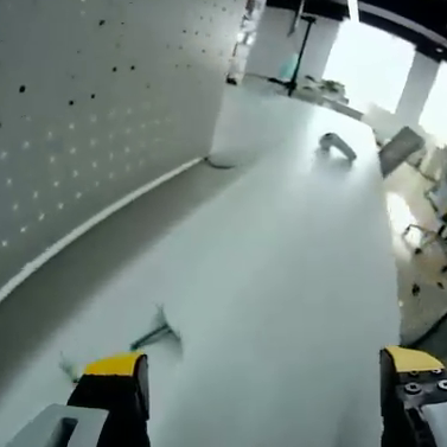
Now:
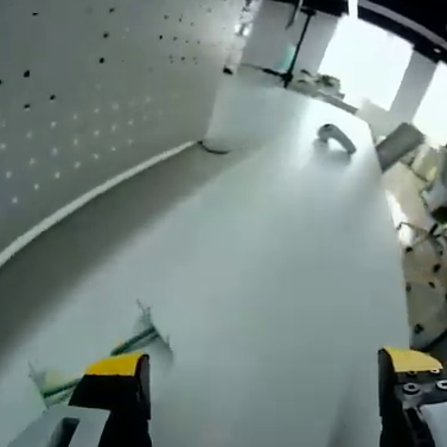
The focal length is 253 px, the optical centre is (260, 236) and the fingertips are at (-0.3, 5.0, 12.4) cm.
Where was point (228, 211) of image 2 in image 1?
[233, 223]
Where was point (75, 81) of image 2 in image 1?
[74, 99]
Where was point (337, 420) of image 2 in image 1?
[339, 420]
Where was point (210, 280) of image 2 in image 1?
[216, 284]
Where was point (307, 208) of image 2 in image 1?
[307, 216]
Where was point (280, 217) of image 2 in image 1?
[282, 226]
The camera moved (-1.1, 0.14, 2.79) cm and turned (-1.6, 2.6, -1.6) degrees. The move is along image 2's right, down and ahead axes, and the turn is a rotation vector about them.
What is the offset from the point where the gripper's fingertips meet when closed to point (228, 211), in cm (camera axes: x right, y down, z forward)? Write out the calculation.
Same point in image 1: (233, 223)
Lens distortion: small
Corrected for the turn = (233, 223) rotated by (1.6, -2.6, 1.6) degrees = (222, 215)
Parallax in x = 222 − 228 = -6 px, too small to triangulate
Depth ≈ 29.1 cm
Right of the camera = (x − centre x) × depth ÷ focal length = (228 − 260) × 29.1 ÷ 253 = -3.7 cm
Down from the camera = (y − centre y) × depth ÷ focal length = (211 − 236) × 29.1 ÷ 253 = -2.9 cm
Offset = (right, down, depth) − fingertips = (-3.7, -2.9, 29.1) − (-0.3, 5.0, 12.4) = (-3.4, -7.9, 16.7) cm
Between the fingers? no
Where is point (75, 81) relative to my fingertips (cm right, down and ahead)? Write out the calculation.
Same point in image 1: (74, 99)
Lens distortion: too large to triangulate
Depth ≈ 14.1 cm
Right of the camera ≈ -16.0 cm
Down from the camera ≈ -13.4 cm
Offset = (right, down, depth) − fingertips = (-16.0, -13.4, 14.1) − (-0.3, 5.0, 12.4) = (-15.7, -18.4, 1.7) cm
Between the fingers? no
